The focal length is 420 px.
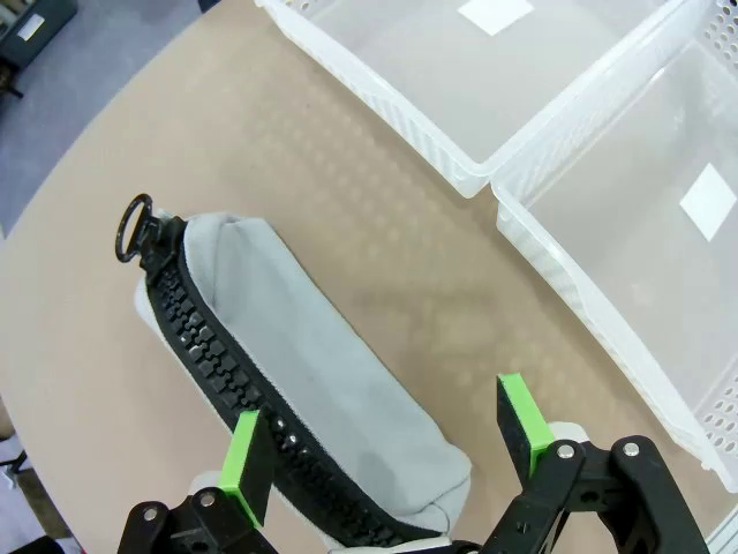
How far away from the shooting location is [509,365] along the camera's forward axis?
0.766ft

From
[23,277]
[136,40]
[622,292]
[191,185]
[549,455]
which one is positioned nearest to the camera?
[549,455]

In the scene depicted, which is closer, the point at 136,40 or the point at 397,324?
the point at 397,324

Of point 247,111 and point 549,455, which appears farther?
point 247,111

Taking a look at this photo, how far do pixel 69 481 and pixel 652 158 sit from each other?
0.525 meters

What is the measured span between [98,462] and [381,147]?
0.324 m

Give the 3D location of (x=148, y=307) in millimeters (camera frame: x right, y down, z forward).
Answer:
(-109, 11, 185)

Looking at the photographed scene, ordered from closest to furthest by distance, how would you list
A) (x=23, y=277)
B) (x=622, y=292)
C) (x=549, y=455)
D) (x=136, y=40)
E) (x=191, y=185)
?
(x=549, y=455) → (x=622, y=292) → (x=191, y=185) → (x=23, y=277) → (x=136, y=40)

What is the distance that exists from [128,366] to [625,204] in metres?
0.360

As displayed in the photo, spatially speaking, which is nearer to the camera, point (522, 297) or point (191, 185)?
point (522, 297)

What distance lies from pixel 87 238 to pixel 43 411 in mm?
163

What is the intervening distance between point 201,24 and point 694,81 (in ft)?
1.345

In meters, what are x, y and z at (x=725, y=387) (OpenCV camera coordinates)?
(0.237, 0.069, 0.201)

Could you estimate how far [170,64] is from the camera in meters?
0.292

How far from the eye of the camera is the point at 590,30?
0.245 meters

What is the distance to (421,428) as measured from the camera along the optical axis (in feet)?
0.745

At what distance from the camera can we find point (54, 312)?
0.286 meters

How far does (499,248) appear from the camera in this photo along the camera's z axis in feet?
0.792

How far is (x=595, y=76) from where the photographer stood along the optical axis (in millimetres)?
170

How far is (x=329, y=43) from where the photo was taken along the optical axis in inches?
7.53

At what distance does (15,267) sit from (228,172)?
10.00 inches

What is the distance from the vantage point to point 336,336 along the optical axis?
0.244 metres

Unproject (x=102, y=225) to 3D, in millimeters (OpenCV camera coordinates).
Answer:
(-215, -47, 285)
